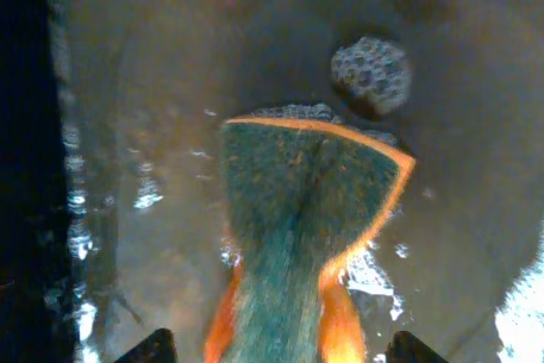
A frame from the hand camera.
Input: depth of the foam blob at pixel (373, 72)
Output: 0.123 m
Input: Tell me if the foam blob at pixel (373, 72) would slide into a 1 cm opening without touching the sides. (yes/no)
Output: No
